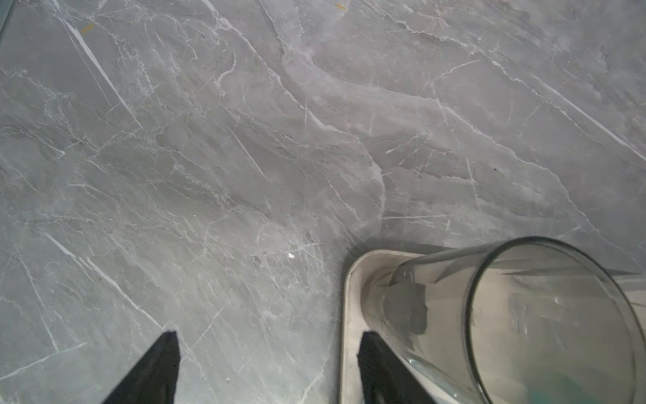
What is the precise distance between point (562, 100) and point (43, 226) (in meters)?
0.544

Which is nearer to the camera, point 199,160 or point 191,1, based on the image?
point 199,160

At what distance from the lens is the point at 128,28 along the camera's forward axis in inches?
10.09

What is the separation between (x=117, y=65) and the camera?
247 millimetres

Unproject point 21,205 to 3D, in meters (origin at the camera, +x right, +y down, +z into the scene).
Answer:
(-0.253, 0.003, 0.206)

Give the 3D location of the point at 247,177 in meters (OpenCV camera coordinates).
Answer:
(-0.072, -0.021, 0.264)

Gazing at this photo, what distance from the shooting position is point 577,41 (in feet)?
1.327

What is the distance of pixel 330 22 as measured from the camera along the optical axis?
31.9 cm

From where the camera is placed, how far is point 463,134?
0.336m

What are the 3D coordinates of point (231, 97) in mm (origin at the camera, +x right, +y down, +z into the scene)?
(-92, -98, 273)

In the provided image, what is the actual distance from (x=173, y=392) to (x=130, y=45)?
0.298m

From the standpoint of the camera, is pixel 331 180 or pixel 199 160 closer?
pixel 199 160

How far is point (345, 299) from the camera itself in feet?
0.848

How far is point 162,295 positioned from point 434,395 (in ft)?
0.795

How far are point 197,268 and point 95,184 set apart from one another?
0.114m

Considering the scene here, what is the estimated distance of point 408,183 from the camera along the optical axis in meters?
0.308

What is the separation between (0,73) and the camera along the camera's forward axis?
0.216 metres

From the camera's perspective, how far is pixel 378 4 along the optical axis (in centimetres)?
34.1

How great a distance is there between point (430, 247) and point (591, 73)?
298mm

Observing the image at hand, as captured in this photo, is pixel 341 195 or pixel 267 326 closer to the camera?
pixel 267 326

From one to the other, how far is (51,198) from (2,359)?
0.118 metres
